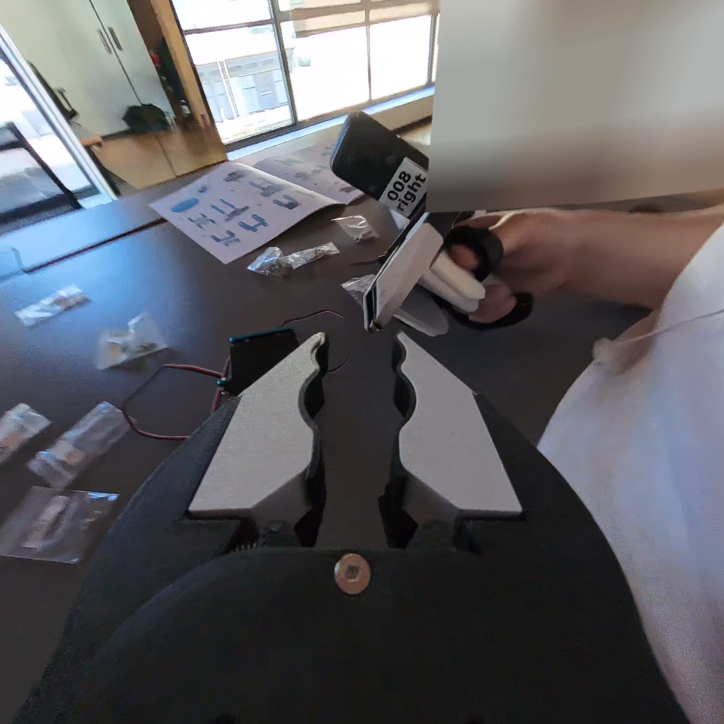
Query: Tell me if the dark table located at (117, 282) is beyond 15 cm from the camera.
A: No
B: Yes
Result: B
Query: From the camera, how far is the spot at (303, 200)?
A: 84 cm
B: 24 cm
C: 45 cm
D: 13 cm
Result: C
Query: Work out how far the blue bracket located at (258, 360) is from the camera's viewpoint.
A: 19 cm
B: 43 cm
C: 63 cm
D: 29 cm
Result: A
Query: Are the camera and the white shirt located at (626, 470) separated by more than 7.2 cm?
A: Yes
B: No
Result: A
